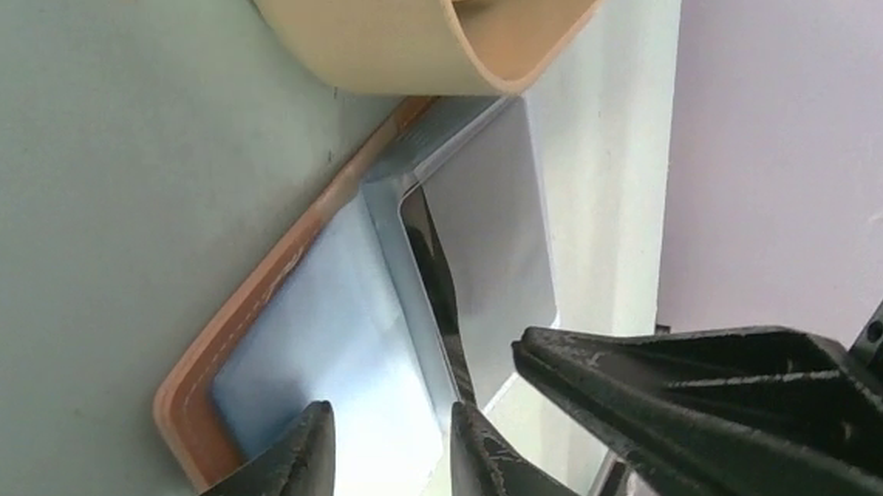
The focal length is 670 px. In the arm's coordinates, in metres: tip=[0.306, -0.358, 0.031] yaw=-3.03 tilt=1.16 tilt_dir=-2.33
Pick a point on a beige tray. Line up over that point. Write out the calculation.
Beige tray: pixel (364, 17)
Spot straight below the gripper: (308, 398)
Gap right in the image ≈ -0.019 m, after correcting for the viewing angle (in raw pixels, the point is right of the landing spot)
Gap up in the image ≈ 0.079 m
Image right, in the arm's axes = (cos(yaw), sin(yaw)) = (cos(-3.03), sin(-3.03)) = (-0.994, -0.111)
Image up, in the arm's axes = (-sin(yaw), cos(yaw)) = (0.111, -0.994)
Move = gap right × image right + gap up × image up = -0.019 × (-0.994, -0.111) + 0.079 × (0.111, -0.994) = (0.028, -0.076) m
Goal = tip + move = (0.306, -0.358) + (0.028, -0.076) = (0.334, -0.434) m
Length of the move = √(0.028² + (-0.076)²) = 0.081 m
Lined up before the move (within 0.02 m)? 0.081 ≥ 0.02, so no
